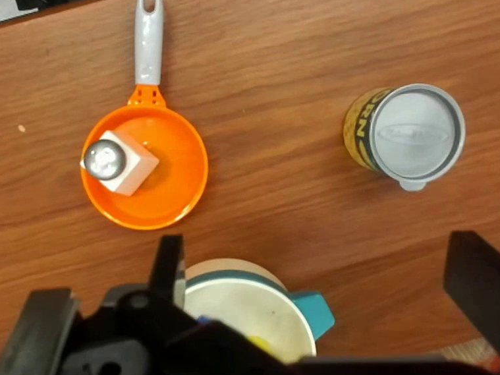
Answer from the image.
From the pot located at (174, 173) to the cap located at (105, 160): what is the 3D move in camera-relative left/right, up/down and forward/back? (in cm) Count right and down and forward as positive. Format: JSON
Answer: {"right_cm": -3.4, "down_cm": -0.4, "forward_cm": -7.3}
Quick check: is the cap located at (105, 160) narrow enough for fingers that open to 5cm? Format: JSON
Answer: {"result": true}
